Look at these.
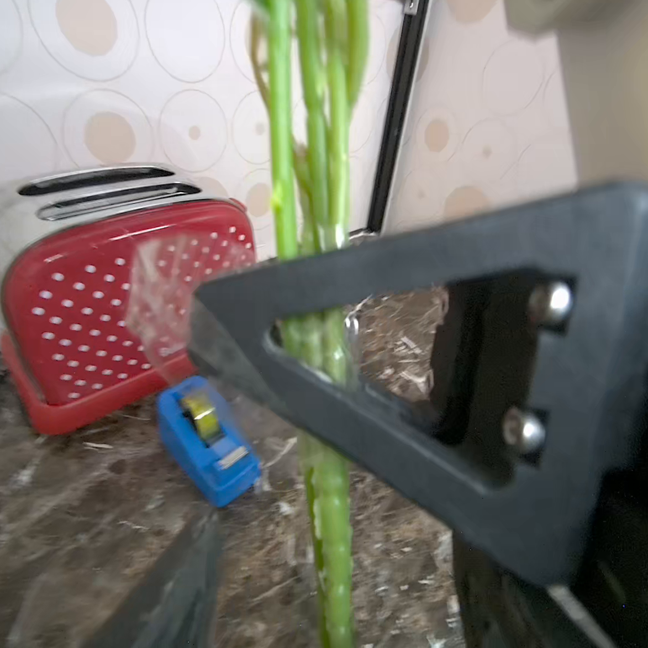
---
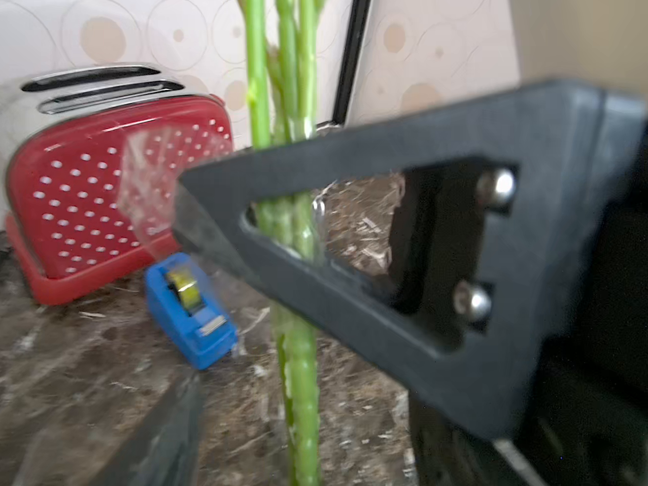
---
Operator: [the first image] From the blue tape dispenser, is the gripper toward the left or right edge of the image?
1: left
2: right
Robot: 2
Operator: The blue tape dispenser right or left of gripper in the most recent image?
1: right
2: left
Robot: 2
